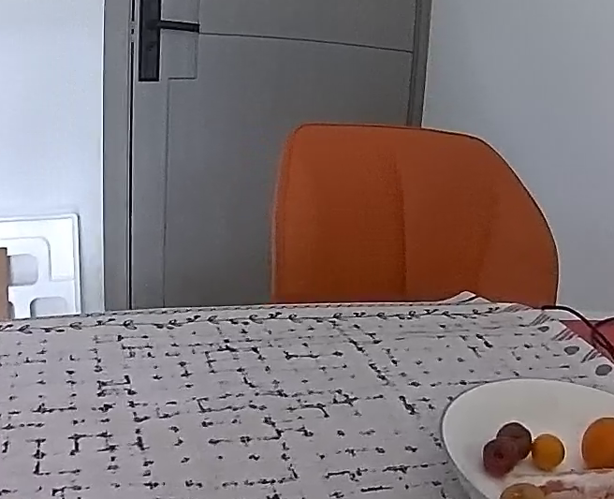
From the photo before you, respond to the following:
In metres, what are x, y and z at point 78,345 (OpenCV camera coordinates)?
(-0.188, 0.077, 0.548)

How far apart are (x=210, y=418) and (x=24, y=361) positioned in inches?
6.76

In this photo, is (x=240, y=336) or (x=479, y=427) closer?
(x=479, y=427)

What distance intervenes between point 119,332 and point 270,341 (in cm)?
13.1

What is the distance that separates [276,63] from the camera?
5.948ft

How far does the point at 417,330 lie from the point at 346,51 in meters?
1.366

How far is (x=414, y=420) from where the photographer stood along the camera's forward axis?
19.05 inches

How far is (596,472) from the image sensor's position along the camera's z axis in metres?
0.383

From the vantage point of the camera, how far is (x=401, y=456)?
17.20 inches

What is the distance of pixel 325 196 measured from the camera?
2.994ft

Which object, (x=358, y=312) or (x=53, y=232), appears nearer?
(x=358, y=312)

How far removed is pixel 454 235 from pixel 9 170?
1173mm

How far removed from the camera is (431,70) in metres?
1.909

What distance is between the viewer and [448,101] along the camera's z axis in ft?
6.048

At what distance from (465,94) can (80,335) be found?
143.0 cm

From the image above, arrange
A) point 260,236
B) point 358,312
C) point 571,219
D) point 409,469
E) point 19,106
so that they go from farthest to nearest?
point 260,236
point 19,106
point 571,219
point 358,312
point 409,469

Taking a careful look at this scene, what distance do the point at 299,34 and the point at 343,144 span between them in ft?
3.127

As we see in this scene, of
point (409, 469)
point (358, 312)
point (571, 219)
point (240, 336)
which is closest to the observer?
point (409, 469)

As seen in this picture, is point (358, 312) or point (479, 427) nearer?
point (479, 427)

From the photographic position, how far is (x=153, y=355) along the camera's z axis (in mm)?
544

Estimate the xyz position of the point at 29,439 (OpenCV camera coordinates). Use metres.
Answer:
(-0.175, 0.118, 0.404)

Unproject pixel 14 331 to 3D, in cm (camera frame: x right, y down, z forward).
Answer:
(-25.3, 6.7, 56.5)

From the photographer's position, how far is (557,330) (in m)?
0.673
